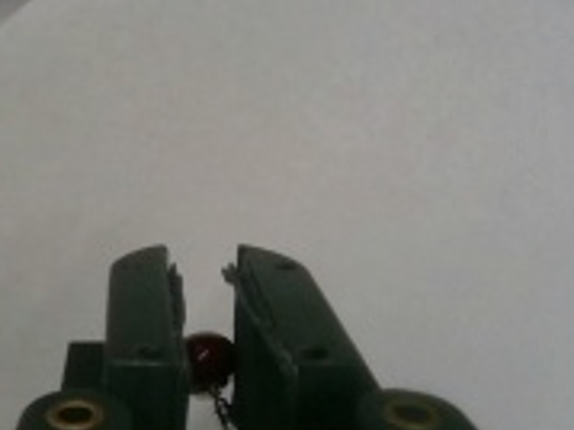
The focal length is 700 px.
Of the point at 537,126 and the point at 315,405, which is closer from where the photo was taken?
the point at 315,405

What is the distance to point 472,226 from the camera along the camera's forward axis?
0.174 m

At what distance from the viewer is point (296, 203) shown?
16.3cm

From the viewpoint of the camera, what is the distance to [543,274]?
0.567 feet

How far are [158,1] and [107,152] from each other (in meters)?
0.049

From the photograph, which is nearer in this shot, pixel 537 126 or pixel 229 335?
pixel 229 335

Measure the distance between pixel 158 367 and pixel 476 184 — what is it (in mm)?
124

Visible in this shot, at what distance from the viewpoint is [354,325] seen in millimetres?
152

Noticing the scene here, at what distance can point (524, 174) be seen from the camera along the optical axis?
18.6cm

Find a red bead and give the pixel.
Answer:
(210, 354)

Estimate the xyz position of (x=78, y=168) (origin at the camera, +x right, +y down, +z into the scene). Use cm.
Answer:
(-4.6, -1.1, 15.1)

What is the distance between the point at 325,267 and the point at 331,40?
0.066m

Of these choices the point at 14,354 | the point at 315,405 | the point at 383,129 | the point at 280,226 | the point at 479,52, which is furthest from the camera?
the point at 479,52

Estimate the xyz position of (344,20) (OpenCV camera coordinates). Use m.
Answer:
(0.014, -0.051, 0.196)

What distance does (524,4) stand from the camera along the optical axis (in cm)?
21.8

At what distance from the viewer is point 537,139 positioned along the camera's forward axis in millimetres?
193

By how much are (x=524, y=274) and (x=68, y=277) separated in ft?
0.335

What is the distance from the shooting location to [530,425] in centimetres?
15.3
